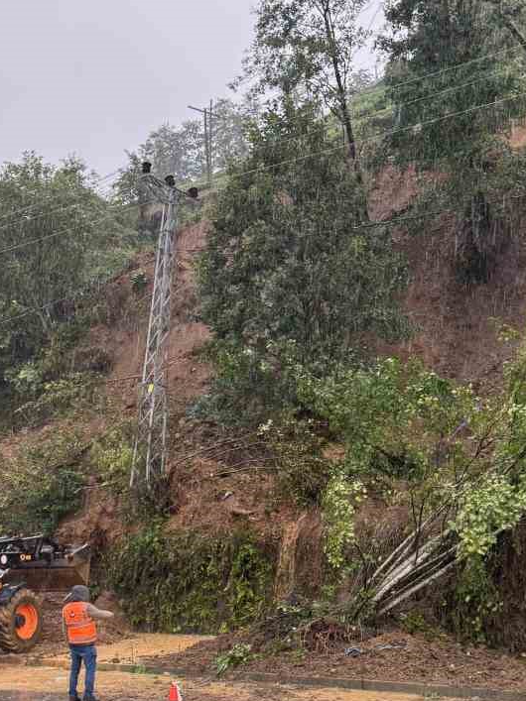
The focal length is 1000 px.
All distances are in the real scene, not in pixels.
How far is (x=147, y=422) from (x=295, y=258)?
520 centimetres

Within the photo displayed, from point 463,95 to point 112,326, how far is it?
56.4 ft

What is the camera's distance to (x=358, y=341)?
24239 millimetres

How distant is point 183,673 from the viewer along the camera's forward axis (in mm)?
15407

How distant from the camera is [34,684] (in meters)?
14.3

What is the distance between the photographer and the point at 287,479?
20.2m

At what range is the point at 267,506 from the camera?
21.6 metres

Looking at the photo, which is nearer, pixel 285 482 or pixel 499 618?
pixel 499 618

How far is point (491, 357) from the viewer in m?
29.0

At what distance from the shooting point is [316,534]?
1780cm

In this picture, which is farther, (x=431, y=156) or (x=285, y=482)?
(x=431, y=156)

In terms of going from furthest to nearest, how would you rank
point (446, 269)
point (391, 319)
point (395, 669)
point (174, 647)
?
point (446, 269), point (391, 319), point (174, 647), point (395, 669)

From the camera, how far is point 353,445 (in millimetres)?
16445

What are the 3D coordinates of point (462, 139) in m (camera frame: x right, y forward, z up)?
(5.33, 27.91, 5.54)

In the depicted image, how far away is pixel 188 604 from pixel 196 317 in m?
8.20

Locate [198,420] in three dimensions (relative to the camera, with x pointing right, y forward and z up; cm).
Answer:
(-174, 2709, -194)

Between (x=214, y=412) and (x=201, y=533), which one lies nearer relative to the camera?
(x=201, y=533)

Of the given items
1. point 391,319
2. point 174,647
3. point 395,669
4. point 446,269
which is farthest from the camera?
point 446,269

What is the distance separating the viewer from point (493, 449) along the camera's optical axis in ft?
50.2

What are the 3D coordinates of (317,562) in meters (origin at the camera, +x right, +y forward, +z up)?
(0.98, 17.65, -3.82)

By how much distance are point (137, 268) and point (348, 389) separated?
2521 centimetres

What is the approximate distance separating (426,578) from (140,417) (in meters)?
10.2

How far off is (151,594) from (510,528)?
9.36 m
